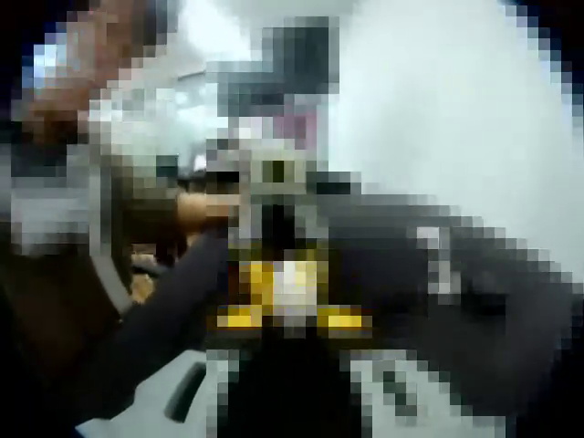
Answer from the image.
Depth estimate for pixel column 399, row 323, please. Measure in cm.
From the viewpoint of this photo, pixel column 399, row 323 is 12.0 cm away.
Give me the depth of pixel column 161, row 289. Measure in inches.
From the viewpoint of this photo, pixel column 161, row 289 is 6.1 in away.
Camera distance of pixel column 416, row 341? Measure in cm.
Pixel column 416, row 341 appears at a camera distance of 9.9 cm.
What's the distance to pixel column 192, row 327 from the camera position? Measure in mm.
Relative to the camera, pixel column 192, row 327 sits at a depth of 119 mm.
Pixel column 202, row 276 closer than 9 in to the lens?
Yes.
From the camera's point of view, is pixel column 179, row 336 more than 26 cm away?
No.
